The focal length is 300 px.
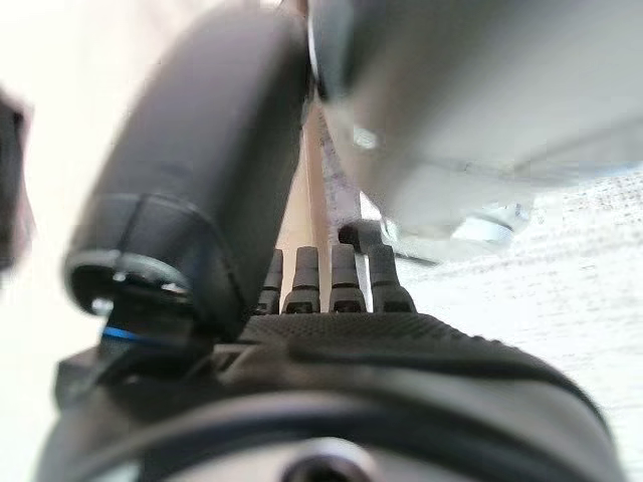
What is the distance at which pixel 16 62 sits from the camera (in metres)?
0.289

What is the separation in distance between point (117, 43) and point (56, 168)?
0.483 feet

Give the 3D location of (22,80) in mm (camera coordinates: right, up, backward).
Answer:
(-261, 150, -285)

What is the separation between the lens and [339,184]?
644 mm

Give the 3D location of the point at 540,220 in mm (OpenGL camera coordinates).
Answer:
(416, 32, -526)

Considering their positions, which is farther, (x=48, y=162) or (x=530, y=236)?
(x=530, y=236)

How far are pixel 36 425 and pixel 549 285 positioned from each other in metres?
0.687

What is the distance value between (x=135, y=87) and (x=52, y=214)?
0.146m

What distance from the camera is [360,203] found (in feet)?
2.121

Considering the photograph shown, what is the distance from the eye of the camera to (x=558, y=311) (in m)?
0.505

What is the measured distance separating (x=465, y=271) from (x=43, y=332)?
0.596 metres

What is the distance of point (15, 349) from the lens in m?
0.239

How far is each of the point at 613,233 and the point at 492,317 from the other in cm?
22.9

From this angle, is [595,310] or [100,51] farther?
[595,310]

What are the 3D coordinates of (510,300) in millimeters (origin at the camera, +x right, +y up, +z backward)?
(368, -107, -529)

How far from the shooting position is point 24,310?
0.245m

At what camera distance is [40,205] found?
0.263m

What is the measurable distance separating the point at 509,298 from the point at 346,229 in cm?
31.0

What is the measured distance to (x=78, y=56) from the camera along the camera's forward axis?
0.301 metres

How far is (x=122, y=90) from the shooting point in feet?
0.994

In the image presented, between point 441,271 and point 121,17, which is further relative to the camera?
point 441,271
